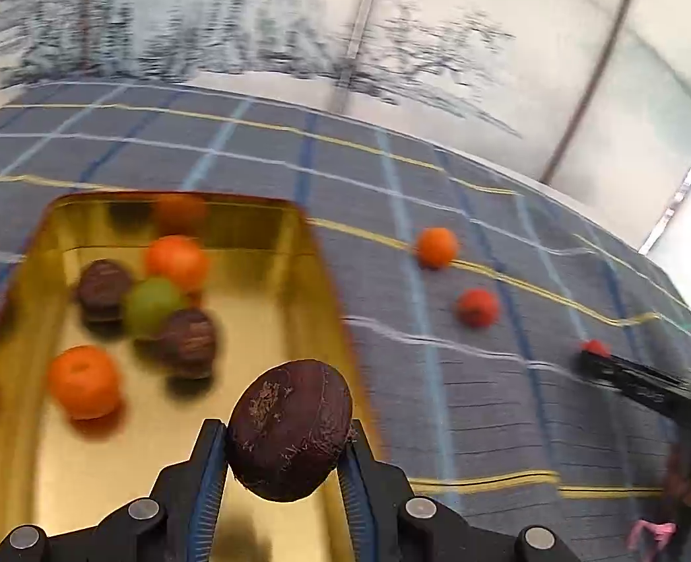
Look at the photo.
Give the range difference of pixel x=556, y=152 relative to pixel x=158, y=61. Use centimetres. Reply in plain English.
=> The difference in camera distance, pixel x=556, y=152 minus pixel x=158, y=61, is 19.6 cm.
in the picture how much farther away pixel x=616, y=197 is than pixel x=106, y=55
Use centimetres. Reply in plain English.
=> Along the optical axis, pixel x=616, y=197 is offset behind pixel x=106, y=55 by 30.1 cm.
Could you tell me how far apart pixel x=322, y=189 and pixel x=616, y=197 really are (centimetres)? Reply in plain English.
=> Measured in 3D, the distance from pixel x=322, y=189 to pixel x=616, y=197 is 87.5 cm.
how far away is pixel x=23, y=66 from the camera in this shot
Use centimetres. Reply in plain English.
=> Pixel x=23, y=66 is at a depth of 51.9 cm.
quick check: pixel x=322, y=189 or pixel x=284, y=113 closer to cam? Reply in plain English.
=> Looking at pixel x=322, y=189 and pixel x=284, y=113, what sits nearer the lens is pixel x=322, y=189.
